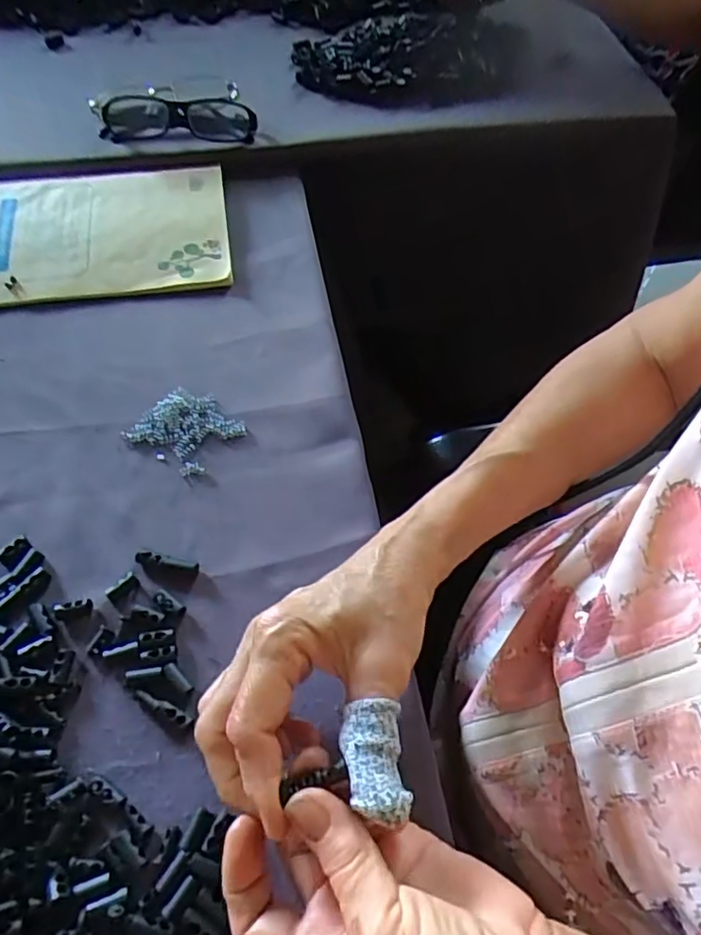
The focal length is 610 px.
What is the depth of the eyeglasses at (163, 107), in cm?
52.9
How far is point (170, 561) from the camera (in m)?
0.34
